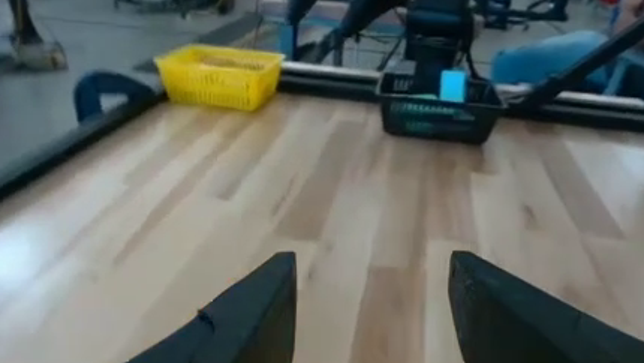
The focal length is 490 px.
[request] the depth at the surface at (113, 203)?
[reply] Around 42.6 centimetres
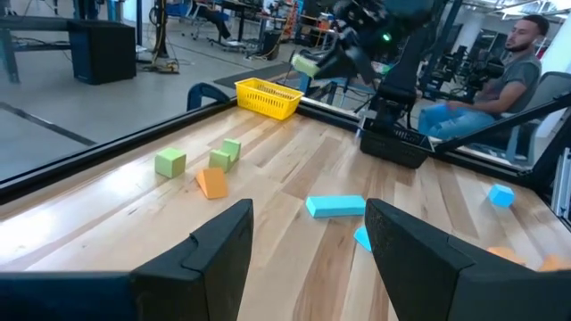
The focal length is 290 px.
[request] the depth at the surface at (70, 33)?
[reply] Around 278.7 centimetres
